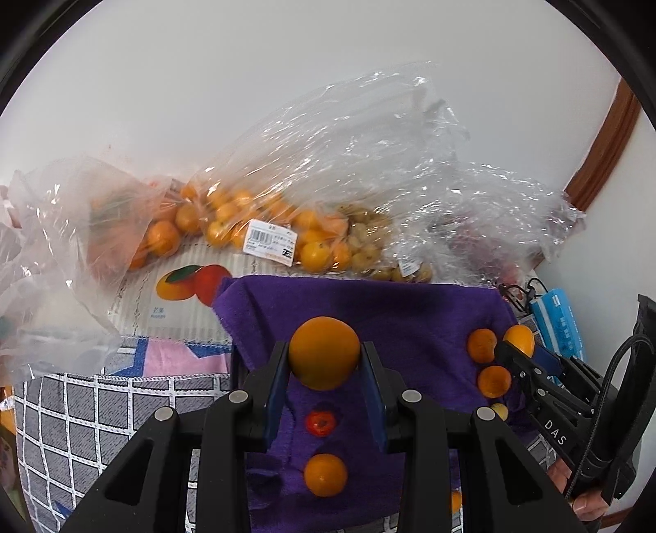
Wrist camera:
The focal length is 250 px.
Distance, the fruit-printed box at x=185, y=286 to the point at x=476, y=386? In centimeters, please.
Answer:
33.0
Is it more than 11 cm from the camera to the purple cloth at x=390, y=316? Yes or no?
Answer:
Yes
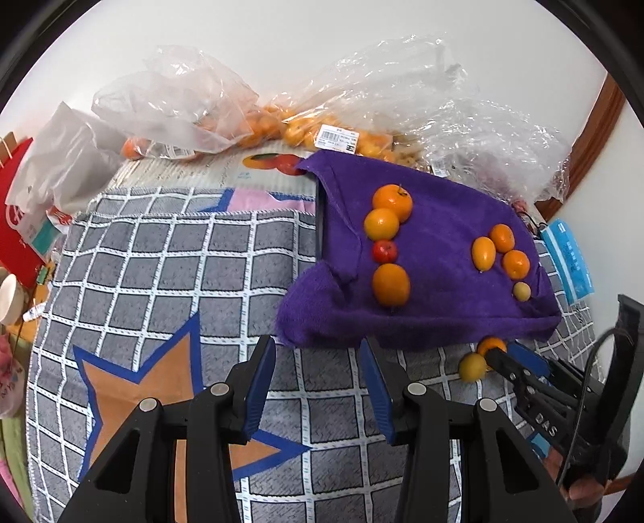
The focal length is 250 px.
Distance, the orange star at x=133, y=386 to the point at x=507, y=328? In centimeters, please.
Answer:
32.6
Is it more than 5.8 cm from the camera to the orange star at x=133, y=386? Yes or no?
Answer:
Yes
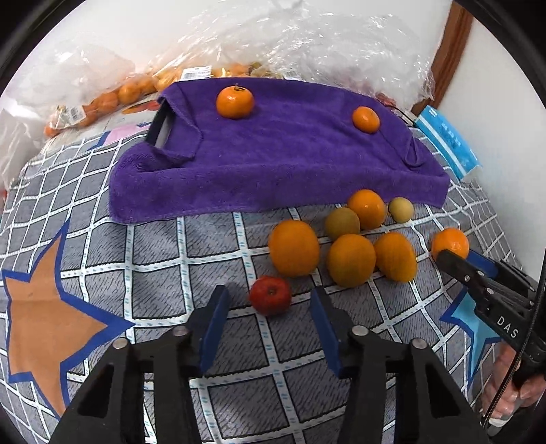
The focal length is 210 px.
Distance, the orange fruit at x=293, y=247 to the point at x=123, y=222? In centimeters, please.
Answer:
12.4
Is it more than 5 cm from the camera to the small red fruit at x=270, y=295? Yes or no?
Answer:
Yes
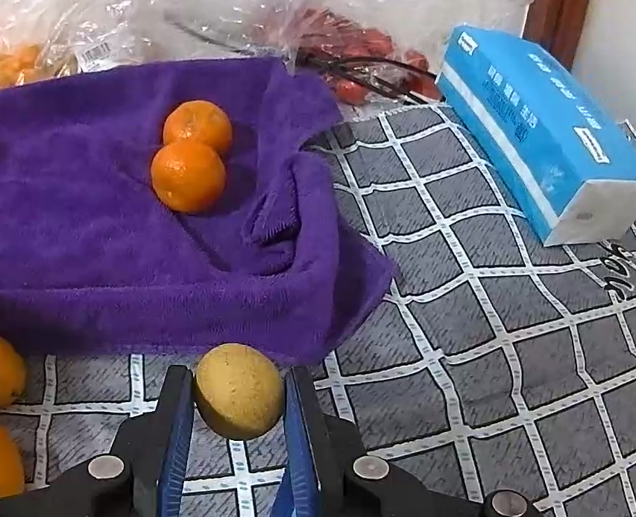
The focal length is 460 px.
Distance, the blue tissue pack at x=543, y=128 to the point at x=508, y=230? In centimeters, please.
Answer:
6.0
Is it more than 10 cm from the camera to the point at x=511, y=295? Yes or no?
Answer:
Yes
